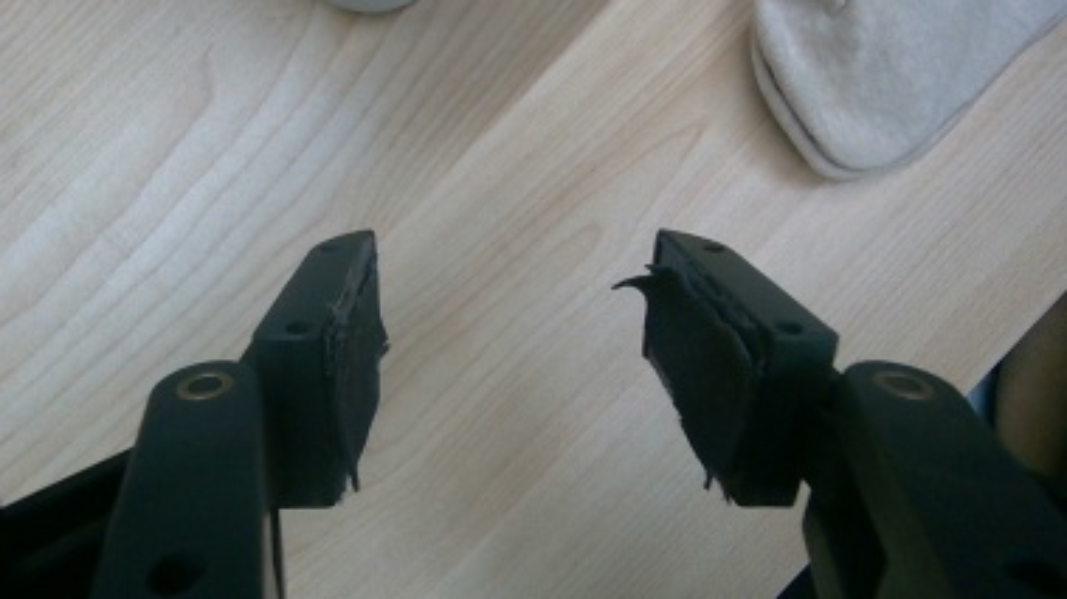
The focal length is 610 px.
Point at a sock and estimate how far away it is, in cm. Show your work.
Location: (891, 29)
Edge pixels: (753, 64), (1006, 64)
Size in pixels = 1006 - 753 = 253 px
Actual size ≈ 8.5 cm
Depth = focal length × actual size / size in pixels = 610 × 8.5 / 253 = 20.5 cm
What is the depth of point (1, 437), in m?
0.199
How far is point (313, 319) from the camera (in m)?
0.083
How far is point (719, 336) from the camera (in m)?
0.087
